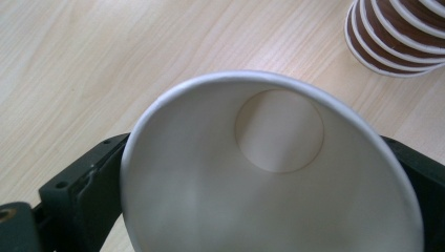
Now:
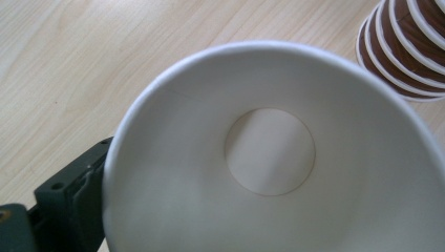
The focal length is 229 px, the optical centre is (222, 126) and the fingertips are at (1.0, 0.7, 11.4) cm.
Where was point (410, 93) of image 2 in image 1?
[393, 70]
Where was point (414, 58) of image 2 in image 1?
[392, 36]
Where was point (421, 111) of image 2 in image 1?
[402, 89]
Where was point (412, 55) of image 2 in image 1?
[391, 34]
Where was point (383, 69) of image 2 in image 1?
[368, 48]
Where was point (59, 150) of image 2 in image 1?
[78, 132]
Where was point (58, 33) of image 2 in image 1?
[71, 26]
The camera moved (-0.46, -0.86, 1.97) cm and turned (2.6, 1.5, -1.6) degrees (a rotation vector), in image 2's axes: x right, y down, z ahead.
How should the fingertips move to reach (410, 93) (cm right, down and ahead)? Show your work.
Match in image 1: (393, 70)
Lens distortion: small
With the camera's turn undone = (393, 70) rotated by (-2.6, -1.5, 1.6) degrees = (384, 86)
Disparity in x = 384 - 410 = -26 px
Pixels from centre = 384 - 222 = 162 px
Depth = (focal length * move right - pixels from centre * move ahead) / disparity = (229 * (-0.46) - 162 * 1.97) / (-26) = (-105.34 - 319.14) / (-26) = -424.48 / (-26) = 16.3 cm
Right of the camera ~ 13.6 cm
Down from the camera ~ -2.3 cm
From the fingertips = (right, down, depth) - fingertips = (13.6, -2.3, 16.3) - (1.0, 0.7, 11.4) = (12.6, -3.0, 4.9) cm
Between the fingers? no
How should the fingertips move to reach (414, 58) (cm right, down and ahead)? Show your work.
Match in image 1: (392, 36)
Lens distortion: small
With the camera's turn undone = (392, 36) rotated by (-2.6, -1.5, 1.6) degrees = (382, 54)
Disparity in x = 382 - 414 = -32 px
Pixels from centre = 382 - 222 = 160 px
Depth = (focal length * move right - pixels from centre * move ahead) / disparity = (229 * (-0.46) - 160 * 1.97) / (-32) = (-105.34 - 315.2) / (-32) = -420.54 / (-32) = 13.1 cm
Right of the camera = (x - centre x) * depth / focal length = (414 - 222) * 13.1 / 229 = 11.0 cm
Down from the camera = (y - centre y) * depth / focal length = (58 - 126) * 13.1 / 229 = -3.9 cm
From the fingertips = (right, down, depth) - fingertips = (11.0, -3.9, 13.1) - (1.0, 0.7, 11.4) = (10.0, -4.6, 1.7) cm
Between the fingers? no
